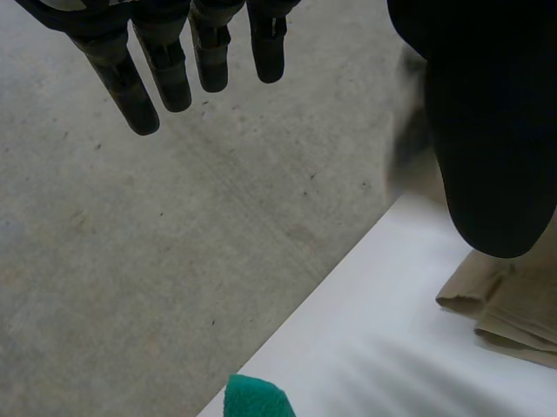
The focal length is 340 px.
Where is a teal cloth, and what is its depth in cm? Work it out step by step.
Pixel: (252, 400)
Edges: (224, 395), (285, 395)
Apparent size = 285 - 224 = 61 px
True size ≈ 5.2 cm
Distance = focal length · true size / apparent size = 340 · 5.2 / 61 = 29.0 cm
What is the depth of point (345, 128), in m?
0.74
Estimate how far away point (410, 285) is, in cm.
42.1
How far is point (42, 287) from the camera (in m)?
0.59
